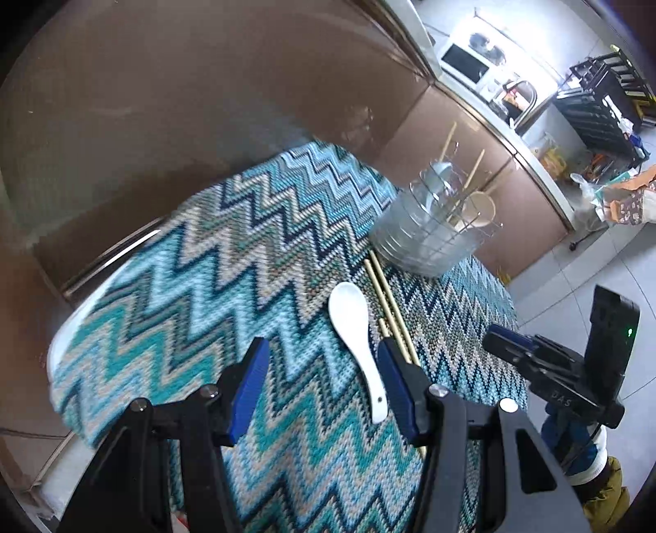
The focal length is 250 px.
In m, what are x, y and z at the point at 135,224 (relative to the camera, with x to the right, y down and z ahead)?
(-0.200, -0.055, 0.207)

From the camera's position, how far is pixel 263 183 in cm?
29.3

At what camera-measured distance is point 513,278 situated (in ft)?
3.268

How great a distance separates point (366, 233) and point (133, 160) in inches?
11.48

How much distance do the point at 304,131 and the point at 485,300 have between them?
452 millimetres

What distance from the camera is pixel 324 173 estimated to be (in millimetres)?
383

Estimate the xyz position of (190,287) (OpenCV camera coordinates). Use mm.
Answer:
(-107, 9, 182)

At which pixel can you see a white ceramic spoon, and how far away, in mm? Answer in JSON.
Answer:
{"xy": [353, 320], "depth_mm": 232}

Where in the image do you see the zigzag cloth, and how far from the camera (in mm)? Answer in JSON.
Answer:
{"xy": [197, 287], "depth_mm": 186}

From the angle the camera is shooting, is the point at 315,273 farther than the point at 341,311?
Yes

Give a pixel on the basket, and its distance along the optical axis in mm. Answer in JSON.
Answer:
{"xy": [427, 238], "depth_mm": 279}

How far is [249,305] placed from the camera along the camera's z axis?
0.201 metres

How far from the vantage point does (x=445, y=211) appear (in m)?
0.248

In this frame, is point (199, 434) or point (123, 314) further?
point (123, 314)

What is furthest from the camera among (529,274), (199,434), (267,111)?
(529,274)

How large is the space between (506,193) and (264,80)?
105.2cm

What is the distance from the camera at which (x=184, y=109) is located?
0.159 m

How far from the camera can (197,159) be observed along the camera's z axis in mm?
227

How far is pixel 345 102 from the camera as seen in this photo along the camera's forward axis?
15.53 inches

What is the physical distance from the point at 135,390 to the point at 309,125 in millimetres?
427
